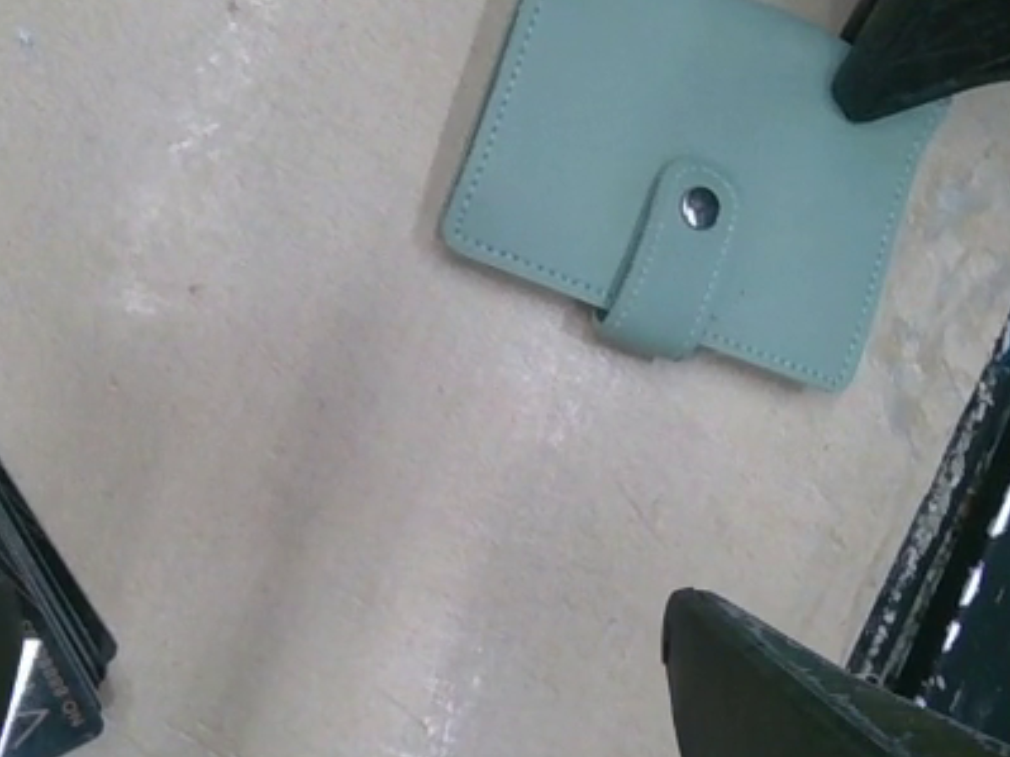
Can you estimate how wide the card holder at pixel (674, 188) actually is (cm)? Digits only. 10.5
